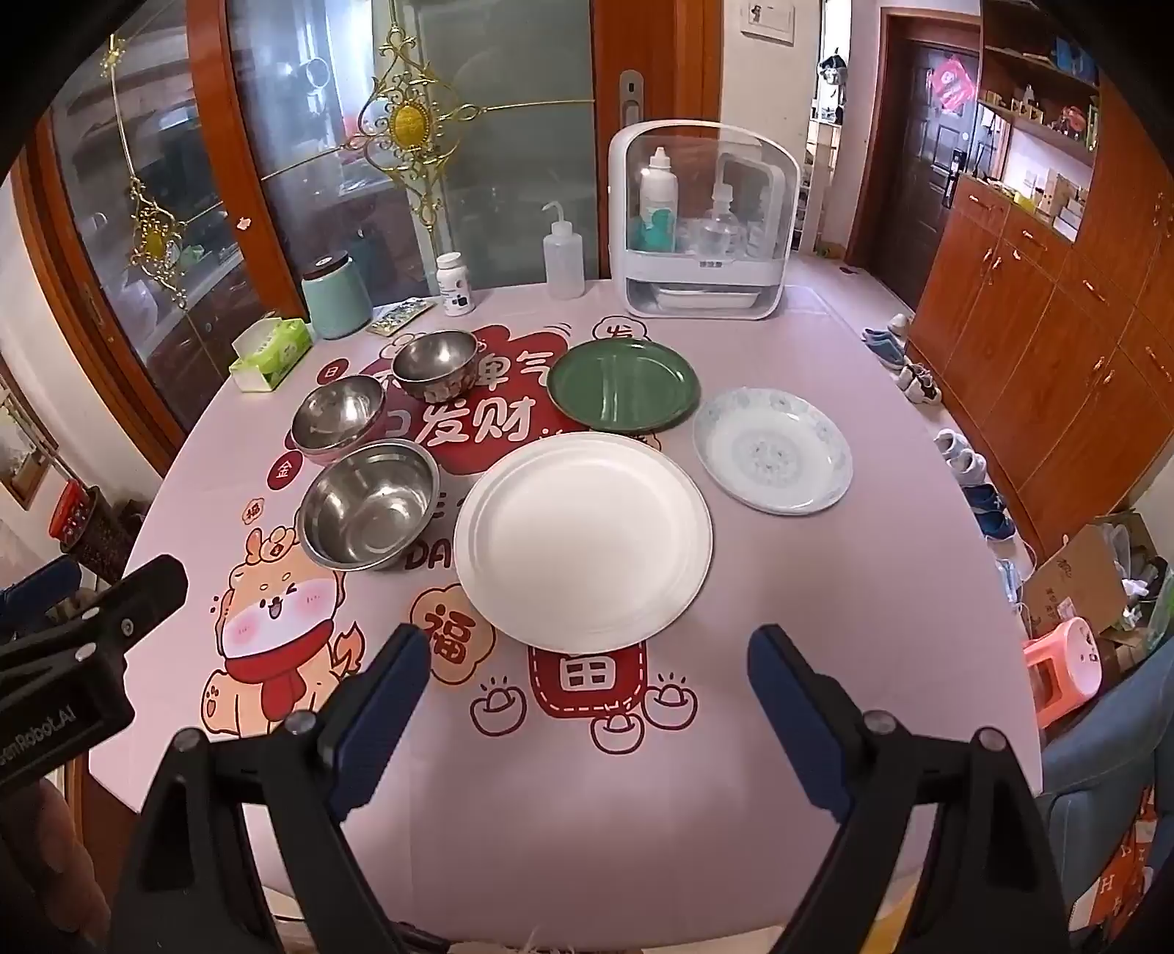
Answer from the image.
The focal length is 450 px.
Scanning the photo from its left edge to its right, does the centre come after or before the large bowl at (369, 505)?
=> After
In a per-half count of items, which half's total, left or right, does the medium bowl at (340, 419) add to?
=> Left
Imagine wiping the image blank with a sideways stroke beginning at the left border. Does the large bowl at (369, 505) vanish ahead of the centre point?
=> Yes
